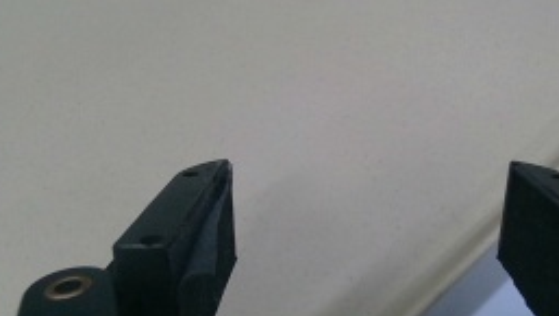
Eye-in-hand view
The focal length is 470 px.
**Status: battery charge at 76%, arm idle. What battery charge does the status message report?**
The battery charge is reported as 76%.

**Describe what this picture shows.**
Two gripper fingers are held open in front of a plain, light surface, with an edge and a bluish area at the lower right.

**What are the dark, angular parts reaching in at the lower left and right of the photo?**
They are the fingers of a gripper.

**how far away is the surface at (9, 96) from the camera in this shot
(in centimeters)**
roughly 24.0 cm

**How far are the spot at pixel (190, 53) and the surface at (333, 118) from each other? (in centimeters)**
roughly 8.2 cm

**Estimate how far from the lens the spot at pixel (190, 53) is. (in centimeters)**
roughly 23.8 cm

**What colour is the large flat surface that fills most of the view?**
Pale grey or off-white

